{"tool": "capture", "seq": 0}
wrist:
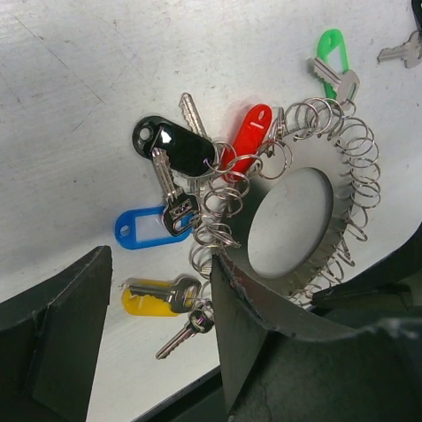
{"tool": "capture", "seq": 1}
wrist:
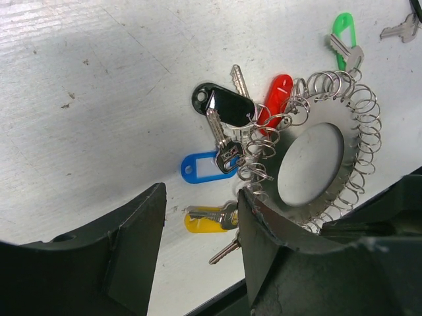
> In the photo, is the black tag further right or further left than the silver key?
left
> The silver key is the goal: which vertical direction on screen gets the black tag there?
up
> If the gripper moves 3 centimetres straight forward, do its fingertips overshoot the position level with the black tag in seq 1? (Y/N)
N.
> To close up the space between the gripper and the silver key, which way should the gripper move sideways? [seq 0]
right
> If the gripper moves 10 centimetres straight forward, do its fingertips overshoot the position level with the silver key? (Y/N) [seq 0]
N.
